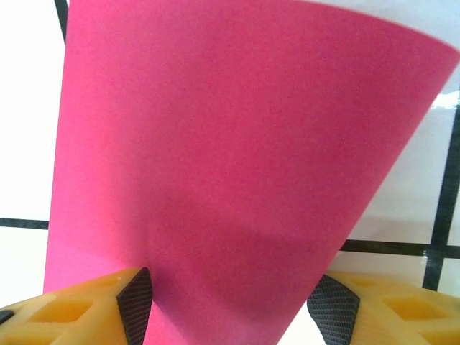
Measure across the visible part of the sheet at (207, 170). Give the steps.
Real size ≈ 8.9 cm
Edges: (56, 157), (378, 186)
Size in the image = √((378 − 56)² + (186 − 157)²) = 323 px
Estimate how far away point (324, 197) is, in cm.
6.5
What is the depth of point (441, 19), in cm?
5.4
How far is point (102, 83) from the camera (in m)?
0.070
